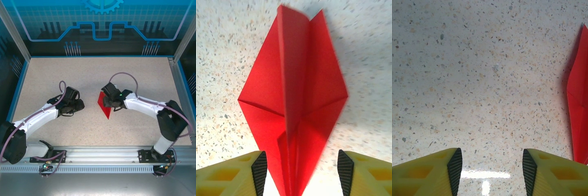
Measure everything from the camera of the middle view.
Prompt: how far away is the paper plane at pixel column 291, row 90 from the camera in this shot
[inches] Leave out the unit.
Response: 5.6

Prompt: In camera terms, does the TCP go up or down to point at the paper plane at pixel column 291, row 90?
Response: up

Prompt: What is the lateral distance, with direction, from the gripper tips to the paper plane at pixel column 291, row 90, in inches? Leave out the unit. Positive means right.
Response: -0.4

